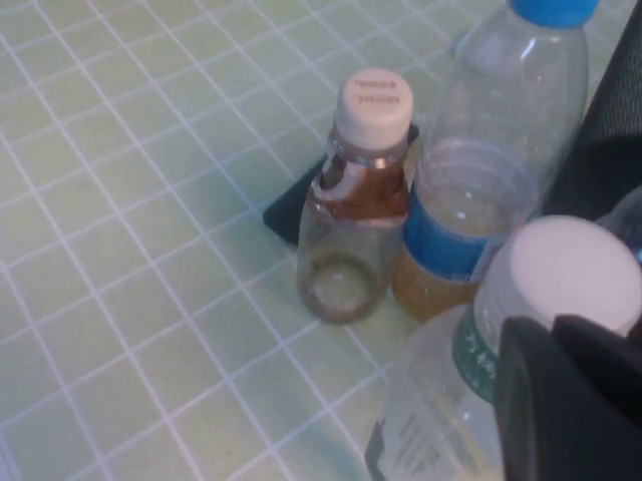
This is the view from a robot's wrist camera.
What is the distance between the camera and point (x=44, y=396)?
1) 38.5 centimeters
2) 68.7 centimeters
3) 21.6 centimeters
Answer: 1) 38.5 centimeters
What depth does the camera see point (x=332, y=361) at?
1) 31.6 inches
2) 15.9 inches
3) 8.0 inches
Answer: 2) 15.9 inches
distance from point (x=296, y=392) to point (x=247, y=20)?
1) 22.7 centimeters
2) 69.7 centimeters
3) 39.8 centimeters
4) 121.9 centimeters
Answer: 3) 39.8 centimeters
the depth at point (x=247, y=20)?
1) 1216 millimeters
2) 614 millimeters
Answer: 2) 614 millimeters
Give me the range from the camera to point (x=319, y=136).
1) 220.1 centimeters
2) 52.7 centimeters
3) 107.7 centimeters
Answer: 2) 52.7 centimeters
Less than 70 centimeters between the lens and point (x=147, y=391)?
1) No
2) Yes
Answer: 2) Yes
